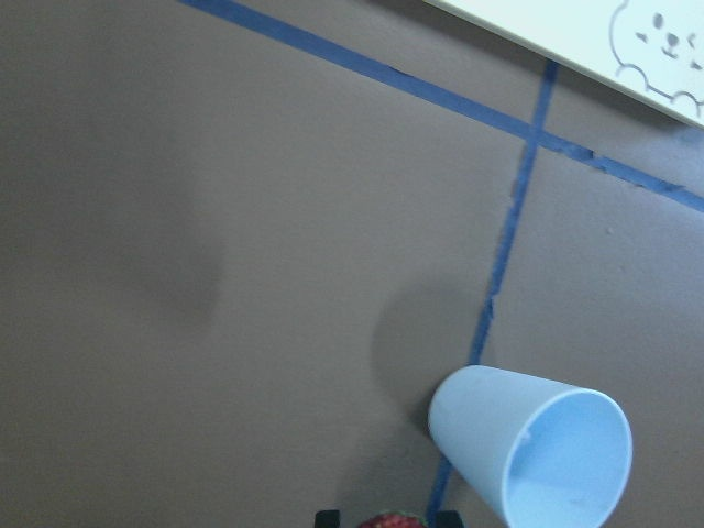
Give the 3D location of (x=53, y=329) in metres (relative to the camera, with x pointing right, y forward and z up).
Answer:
(-0.132, 0.225, -0.027)

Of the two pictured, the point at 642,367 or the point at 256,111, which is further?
the point at 642,367

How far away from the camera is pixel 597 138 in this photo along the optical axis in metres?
0.328

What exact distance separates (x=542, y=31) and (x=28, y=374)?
1.070ft

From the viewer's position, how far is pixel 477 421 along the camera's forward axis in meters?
0.247

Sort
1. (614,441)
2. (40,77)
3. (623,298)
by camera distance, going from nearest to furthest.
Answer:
(40,77)
(614,441)
(623,298)

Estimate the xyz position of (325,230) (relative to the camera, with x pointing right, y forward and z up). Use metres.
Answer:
(-0.014, 0.267, 0.019)

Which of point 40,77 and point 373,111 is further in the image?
point 373,111

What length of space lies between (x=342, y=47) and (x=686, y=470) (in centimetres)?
39.5

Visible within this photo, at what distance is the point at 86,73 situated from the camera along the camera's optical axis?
0.221 m

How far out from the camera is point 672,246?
362mm

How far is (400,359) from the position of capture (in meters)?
0.289

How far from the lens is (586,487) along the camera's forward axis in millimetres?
253

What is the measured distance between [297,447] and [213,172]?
0.485 feet

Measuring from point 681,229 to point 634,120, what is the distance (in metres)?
0.089

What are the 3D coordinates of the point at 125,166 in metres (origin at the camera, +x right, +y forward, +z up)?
(-0.102, 0.230, 0.045)

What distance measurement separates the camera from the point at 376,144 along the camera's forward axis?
27.3 centimetres

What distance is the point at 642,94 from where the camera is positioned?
330mm

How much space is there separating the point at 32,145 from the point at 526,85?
261mm

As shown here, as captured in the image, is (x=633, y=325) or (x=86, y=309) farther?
(x=633, y=325)

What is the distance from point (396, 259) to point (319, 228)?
0.157 ft

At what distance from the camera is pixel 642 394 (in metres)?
0.364

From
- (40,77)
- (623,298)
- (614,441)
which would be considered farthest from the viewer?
(623,298)
